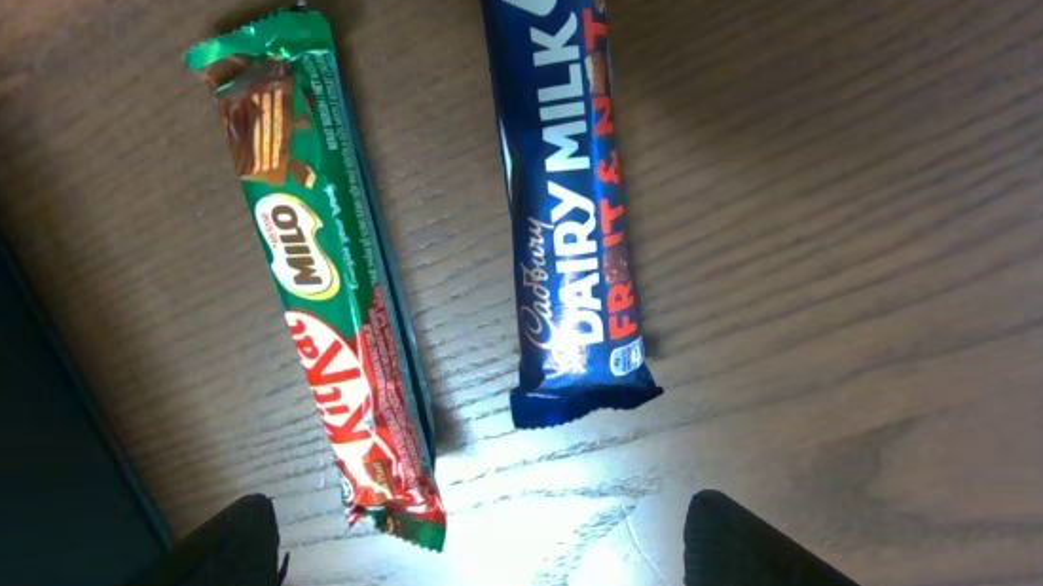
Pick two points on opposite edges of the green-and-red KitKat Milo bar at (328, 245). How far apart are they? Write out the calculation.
True size ~ 14.1 cm
Edges: (251, 26), (436, 548)
Apparent size = sqrt((436 - 251)**2 + (548 - 26)**2) = 554 px
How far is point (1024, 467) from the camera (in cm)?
16.4
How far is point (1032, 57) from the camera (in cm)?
13.7
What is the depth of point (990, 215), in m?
0.147
